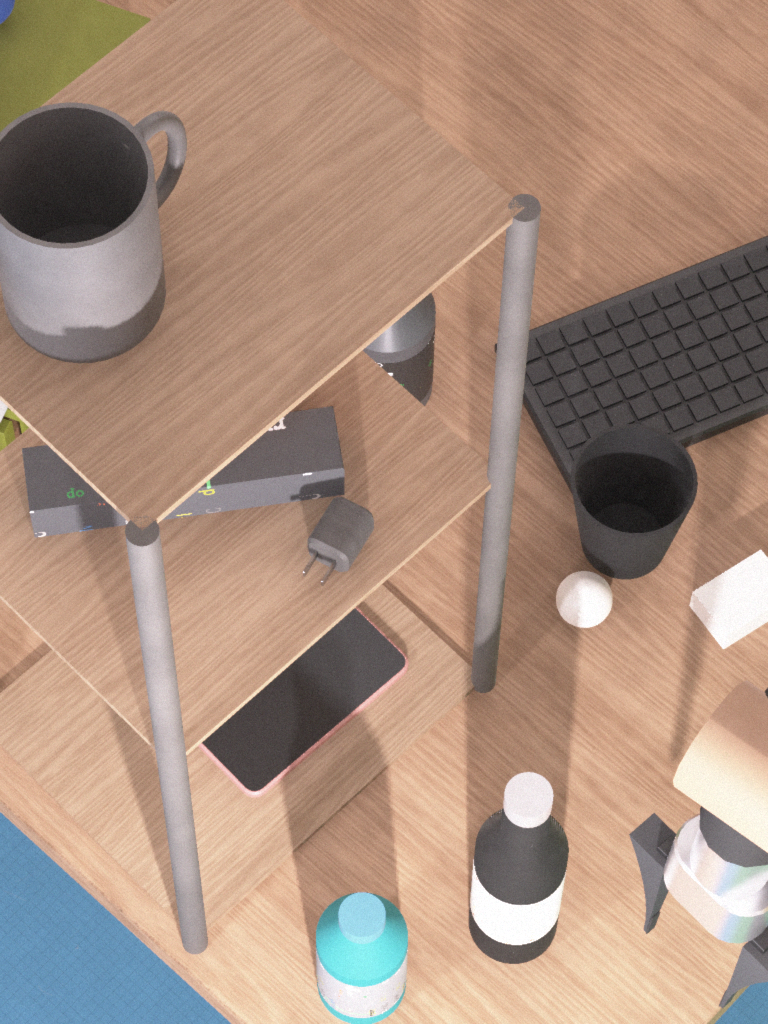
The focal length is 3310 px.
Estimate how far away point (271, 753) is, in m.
2.277
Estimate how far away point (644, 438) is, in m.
2.310
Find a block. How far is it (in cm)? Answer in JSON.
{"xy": [734, 600], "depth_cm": 232.1}
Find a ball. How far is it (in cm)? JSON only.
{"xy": [584, 599], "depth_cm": 230.5}
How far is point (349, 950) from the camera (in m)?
2.112
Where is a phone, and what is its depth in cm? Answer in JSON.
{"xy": [306, 704], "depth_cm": 229.4}
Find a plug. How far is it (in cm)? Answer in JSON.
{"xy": [339, 536], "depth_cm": 198.6}
